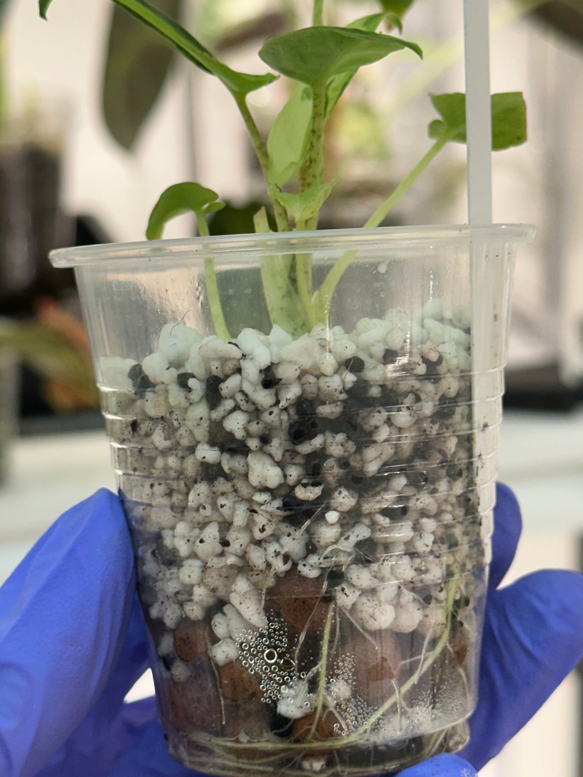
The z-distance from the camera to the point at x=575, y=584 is 21.1 cm.
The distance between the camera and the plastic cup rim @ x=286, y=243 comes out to 16.4 cm.
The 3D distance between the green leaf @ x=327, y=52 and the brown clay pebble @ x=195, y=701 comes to 10.3 cm.
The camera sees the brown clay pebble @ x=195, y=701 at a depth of 17.9 cm.
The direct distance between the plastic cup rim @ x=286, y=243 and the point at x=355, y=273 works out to 1.2 cm.
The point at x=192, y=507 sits 17.3 cm from the camera.
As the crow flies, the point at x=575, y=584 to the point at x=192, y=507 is 8.1 cm.
